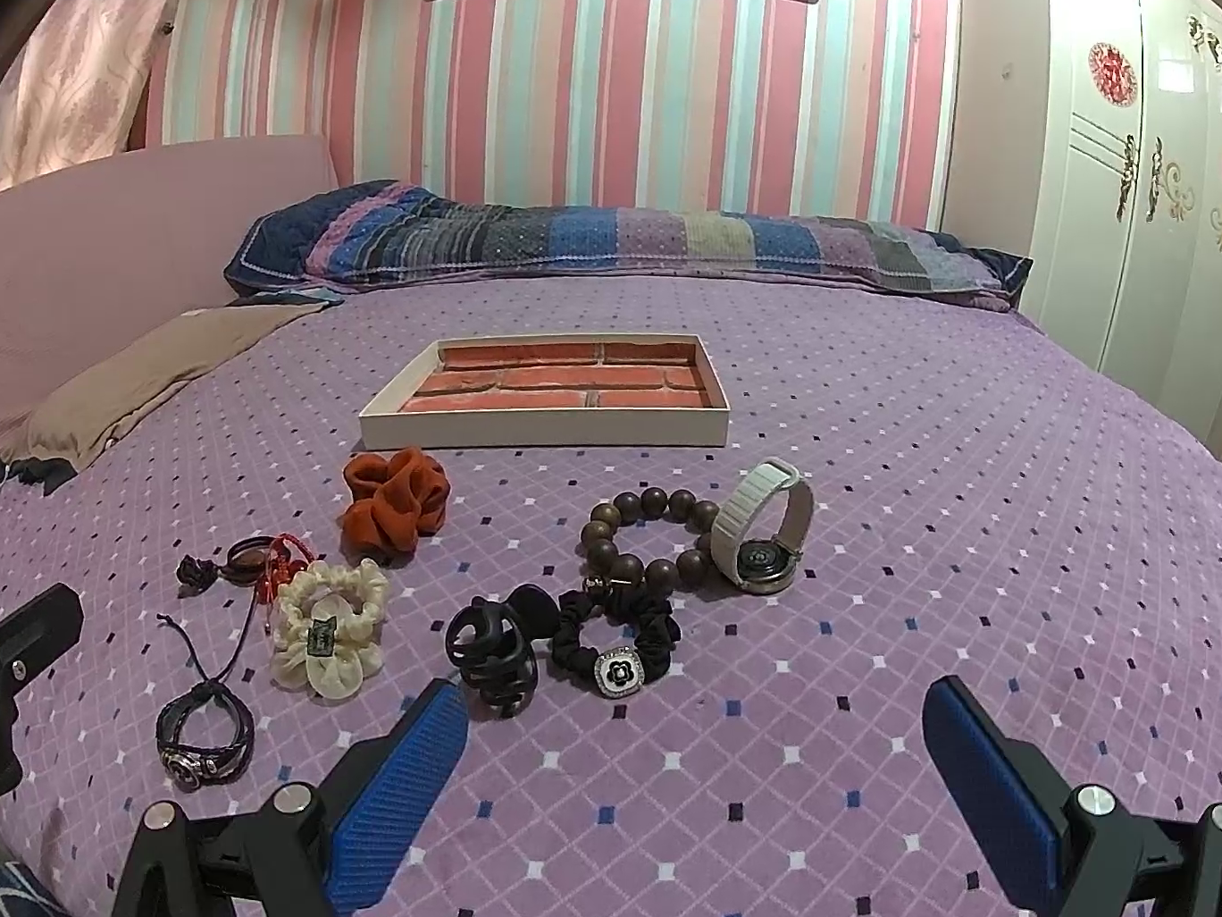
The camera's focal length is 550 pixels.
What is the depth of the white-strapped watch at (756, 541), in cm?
31.4
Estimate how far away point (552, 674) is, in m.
0.259
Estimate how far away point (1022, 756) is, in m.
0.074
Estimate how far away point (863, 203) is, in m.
1.667
